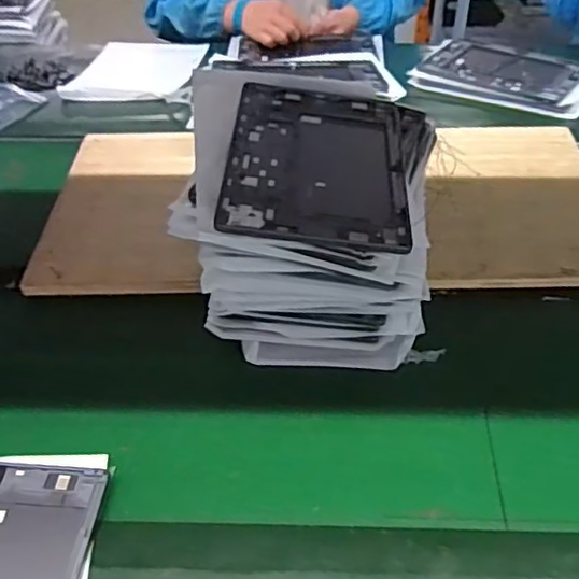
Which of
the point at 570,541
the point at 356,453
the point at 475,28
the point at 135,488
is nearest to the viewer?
the point at 570,541

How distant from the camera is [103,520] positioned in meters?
0.49

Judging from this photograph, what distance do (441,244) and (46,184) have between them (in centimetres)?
60.5

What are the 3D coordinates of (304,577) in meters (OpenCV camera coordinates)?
(0.011, 0.227, 0.455)

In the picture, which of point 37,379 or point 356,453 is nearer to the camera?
point 356,453

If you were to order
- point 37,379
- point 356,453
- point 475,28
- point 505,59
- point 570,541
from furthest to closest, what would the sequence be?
point 475,28 > point 505,59 > point 37,379 > point 356,453 > point 570,541

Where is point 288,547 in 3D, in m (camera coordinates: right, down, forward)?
(-0.001, 0.210, 0.473)

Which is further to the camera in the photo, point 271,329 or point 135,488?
point 271,329

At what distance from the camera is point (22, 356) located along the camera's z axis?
81.3cm

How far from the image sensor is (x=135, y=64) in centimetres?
119.5

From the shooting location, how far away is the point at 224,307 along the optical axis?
0.58 metres

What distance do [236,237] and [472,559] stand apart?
1.076 feet

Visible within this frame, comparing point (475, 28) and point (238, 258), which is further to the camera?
point (475, 28)

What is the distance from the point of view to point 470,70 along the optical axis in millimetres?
1121

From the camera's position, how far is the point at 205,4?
51.17 inches

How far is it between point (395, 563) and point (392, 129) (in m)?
0.44

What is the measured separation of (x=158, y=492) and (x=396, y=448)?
0.740ft

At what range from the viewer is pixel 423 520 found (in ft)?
1.67

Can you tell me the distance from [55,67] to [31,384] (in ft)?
2.14

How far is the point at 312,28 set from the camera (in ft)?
4.23

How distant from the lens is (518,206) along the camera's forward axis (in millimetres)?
783

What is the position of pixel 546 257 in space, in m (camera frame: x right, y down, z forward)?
(0.301, -0.032, 0.728)

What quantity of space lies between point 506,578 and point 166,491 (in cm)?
29.6
